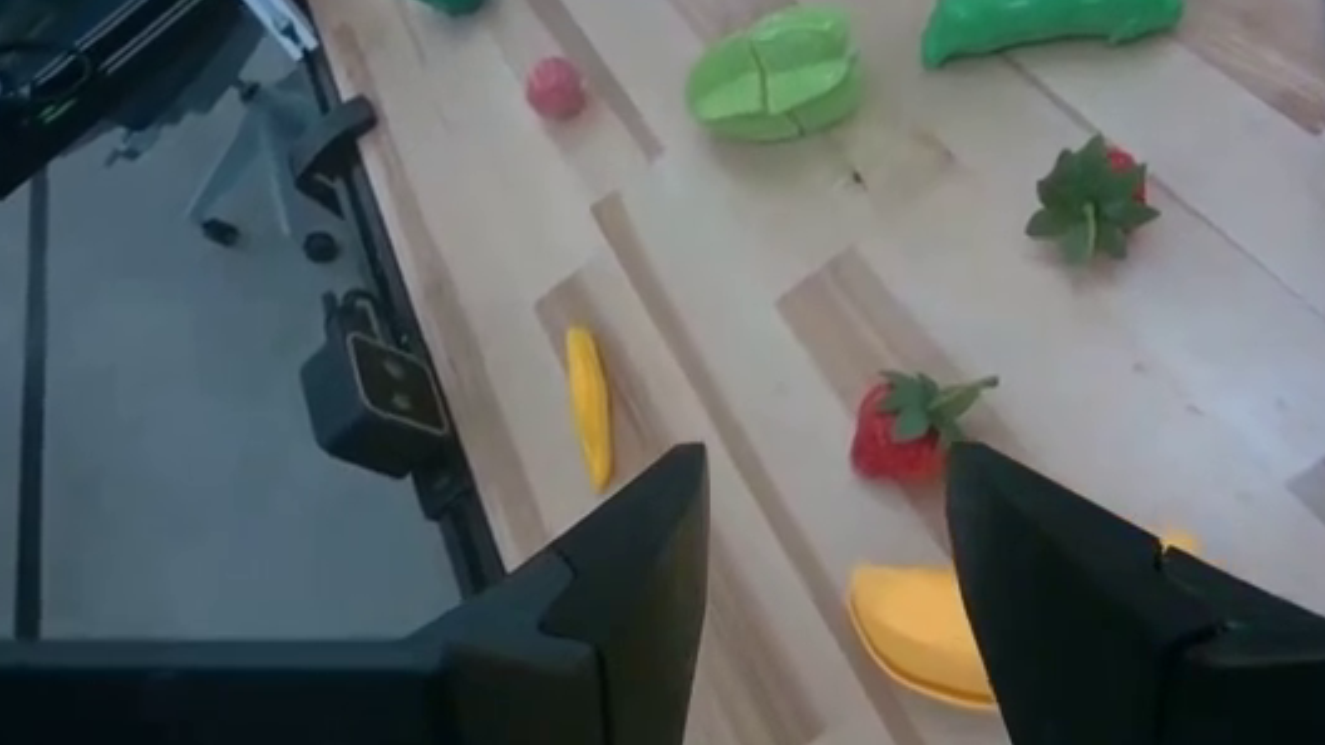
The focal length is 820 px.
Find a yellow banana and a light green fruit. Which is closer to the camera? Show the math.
Yellow banana: at (914, 630), depth ~ 22.2 cm
Light green fruit: at (776, 73), depth ~ 31.7 cm
Comparison: 22.2 < 31.7
Closer: yellow banana
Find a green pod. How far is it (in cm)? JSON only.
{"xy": [1050, 3], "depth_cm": 30.1}
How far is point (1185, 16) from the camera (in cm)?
30.2
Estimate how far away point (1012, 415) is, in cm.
26.6
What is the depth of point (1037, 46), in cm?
32.1
